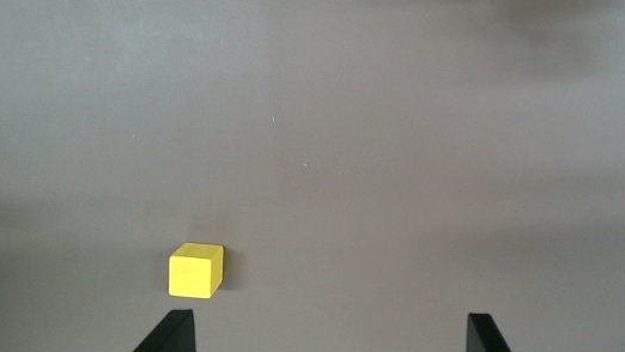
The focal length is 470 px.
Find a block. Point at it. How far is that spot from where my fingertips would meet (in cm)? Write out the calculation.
Where the fingertips would meet: pixel (335, 325), depth ≈ 16.4 cm
Block: pixel (196, 265), depth ≈ 53.4 cm
Ahead = object depth − fingertip depth = 53.4 − 16.4 = 37.0 cm
Right of the fingertips ≈ -18.4 cm
Down from the fingertips ≈ 6.6 cm
Distance = √(ahead² + right² + down²) = √(37.0² + (-18.4)² + 6.6²) = 41.8 cm
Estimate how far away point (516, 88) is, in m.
0.55
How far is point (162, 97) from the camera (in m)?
0.55
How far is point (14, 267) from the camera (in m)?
0.59
